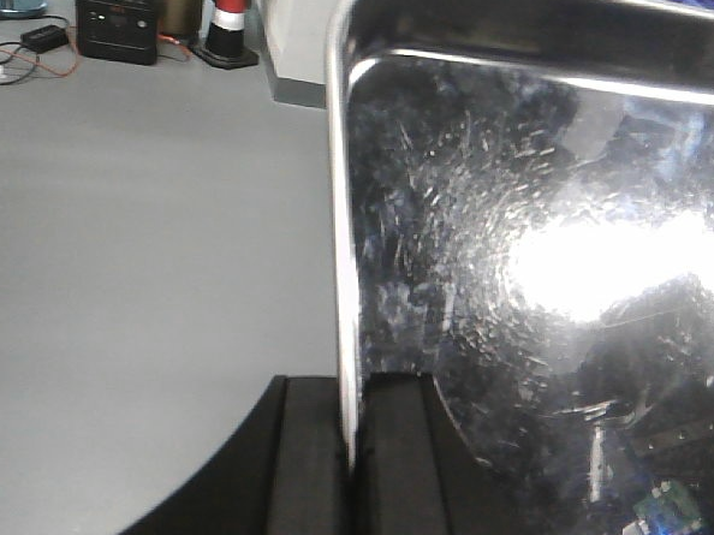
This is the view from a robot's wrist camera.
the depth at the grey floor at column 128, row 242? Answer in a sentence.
The image puts the grey floor at column 128, row 242 at a depth of 1.60 m.

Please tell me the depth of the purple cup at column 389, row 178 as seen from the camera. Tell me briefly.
I can't find the purple cup in this picture.

